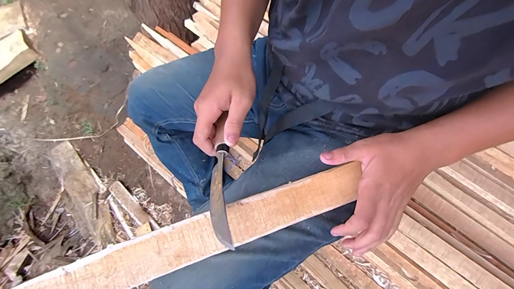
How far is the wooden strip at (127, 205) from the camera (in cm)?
97.8
